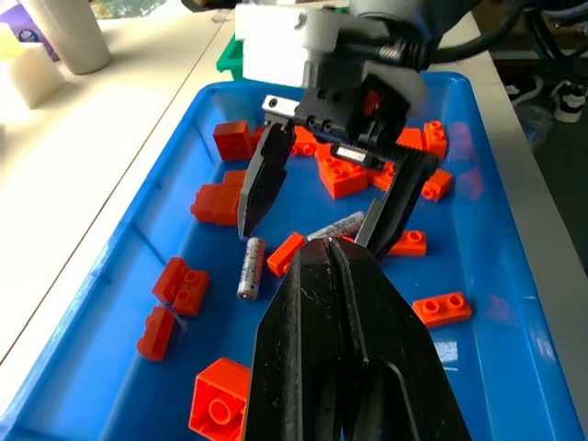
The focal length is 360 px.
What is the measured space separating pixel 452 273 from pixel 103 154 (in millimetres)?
357

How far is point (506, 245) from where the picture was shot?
17.4 cm

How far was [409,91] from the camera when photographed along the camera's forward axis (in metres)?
0.162

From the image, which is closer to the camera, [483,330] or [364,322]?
[364,322]

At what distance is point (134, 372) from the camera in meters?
0.216

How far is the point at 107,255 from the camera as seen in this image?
8.20 inches

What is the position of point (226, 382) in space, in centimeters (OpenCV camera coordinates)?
(-3.1, 7.7, 17.4)

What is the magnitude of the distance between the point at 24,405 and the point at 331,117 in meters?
0.187

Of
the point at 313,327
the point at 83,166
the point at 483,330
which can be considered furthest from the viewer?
the point at 83,166

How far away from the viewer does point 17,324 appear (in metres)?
0.252

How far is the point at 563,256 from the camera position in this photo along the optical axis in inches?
9.08

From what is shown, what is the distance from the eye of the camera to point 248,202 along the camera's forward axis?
20.8 cm

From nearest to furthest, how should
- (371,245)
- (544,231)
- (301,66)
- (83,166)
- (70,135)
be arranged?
(301,66)
(371,245)
(544,231)
(83,166)
(70,135)

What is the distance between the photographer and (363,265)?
0.076m

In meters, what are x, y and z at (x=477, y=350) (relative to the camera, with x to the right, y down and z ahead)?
(0.101, 0.070, 0.195)

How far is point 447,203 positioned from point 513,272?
109 millimetres

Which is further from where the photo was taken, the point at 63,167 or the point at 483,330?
the point at 63,167

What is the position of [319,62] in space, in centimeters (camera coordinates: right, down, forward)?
(1.0, -5.7, 12.9)

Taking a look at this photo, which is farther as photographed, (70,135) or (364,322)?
(70,135)

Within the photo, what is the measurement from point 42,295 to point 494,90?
449 millimetres

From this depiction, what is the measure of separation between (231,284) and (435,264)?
136 mm

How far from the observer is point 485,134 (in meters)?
0.235

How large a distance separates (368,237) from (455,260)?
0.333ft
